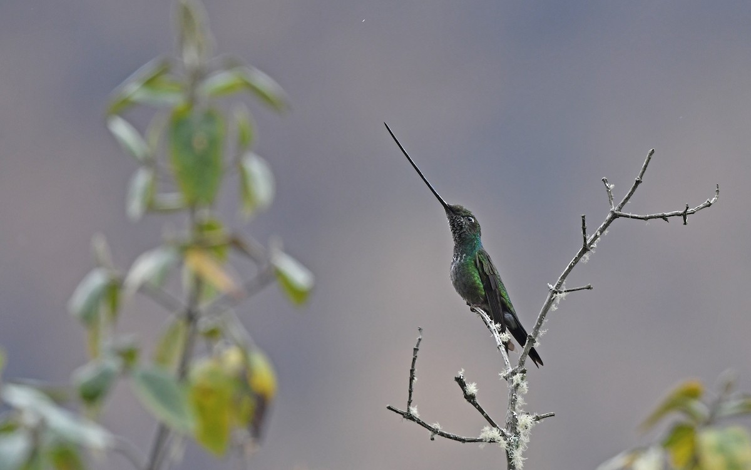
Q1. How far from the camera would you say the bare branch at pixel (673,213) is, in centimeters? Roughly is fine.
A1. About 91 centimeters.

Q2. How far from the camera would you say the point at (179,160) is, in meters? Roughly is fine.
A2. About 0.57 meters.

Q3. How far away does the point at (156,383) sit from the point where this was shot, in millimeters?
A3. About 561 millimeters.

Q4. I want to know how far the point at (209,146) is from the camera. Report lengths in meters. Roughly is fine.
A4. About 0.57 meters.

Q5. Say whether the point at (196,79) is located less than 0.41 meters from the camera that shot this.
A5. No.

